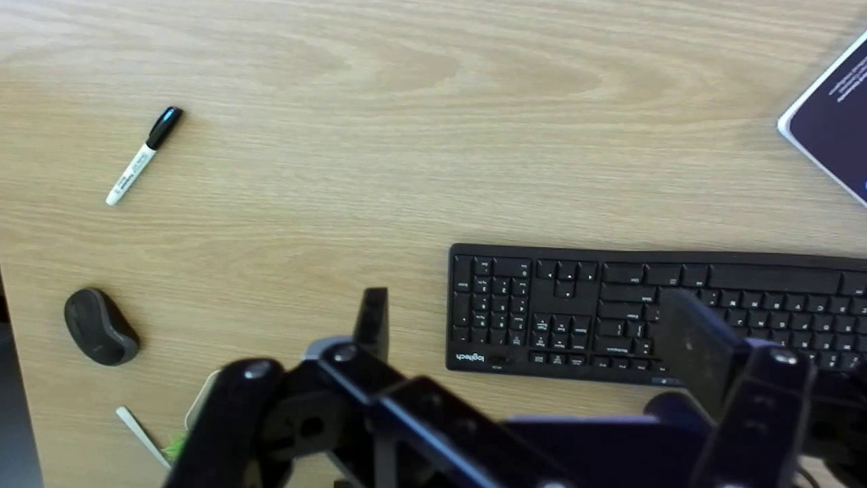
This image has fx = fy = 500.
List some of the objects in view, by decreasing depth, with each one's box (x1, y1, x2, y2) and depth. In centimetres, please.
- white stick: [116, 406, 171, 469], 62.4 cm
- black computer mouse: [64, 288, 140, 366], 56.0 cm
- black keyboard: [446, 244, 867, 386], 49.8 cm
- dark blue book: [778, 32, 867, 206], 42.8 cm

